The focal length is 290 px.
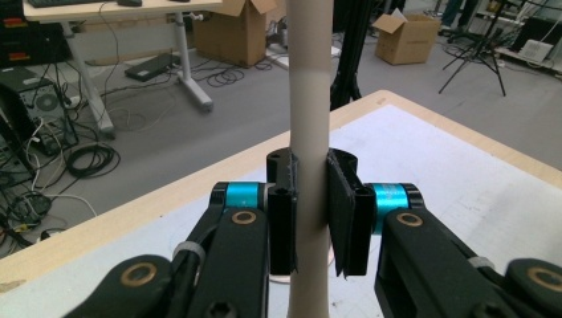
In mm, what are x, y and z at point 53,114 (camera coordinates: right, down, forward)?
(-1065, -207, 1335)

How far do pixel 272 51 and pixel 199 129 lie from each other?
48.68 inches

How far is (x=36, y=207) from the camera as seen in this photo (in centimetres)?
115.5

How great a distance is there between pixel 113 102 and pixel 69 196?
79.1cm

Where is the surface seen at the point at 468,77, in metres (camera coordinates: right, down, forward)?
(1.697, -0.738, 2.587)

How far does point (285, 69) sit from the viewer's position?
2.362m

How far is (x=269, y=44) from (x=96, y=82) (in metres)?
1.422

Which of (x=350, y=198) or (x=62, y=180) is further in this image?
(x=62, y=180)

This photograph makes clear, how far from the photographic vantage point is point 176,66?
2237 millimetres

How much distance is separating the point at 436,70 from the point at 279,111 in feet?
5.651

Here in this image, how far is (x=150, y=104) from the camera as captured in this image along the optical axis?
182.7 centimetres

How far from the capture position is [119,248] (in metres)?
0.378

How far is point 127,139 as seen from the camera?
1.551 m

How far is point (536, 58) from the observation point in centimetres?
279.8

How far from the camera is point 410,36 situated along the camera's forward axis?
8.241 ft

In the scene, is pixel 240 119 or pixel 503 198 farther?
pixel 240 119

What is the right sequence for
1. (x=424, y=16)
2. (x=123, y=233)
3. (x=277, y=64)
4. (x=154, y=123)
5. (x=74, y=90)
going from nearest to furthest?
(x=123, y=233), (x=154, y=123), (x=74, y=90), (x=277, y=64), (x=424, y=16)
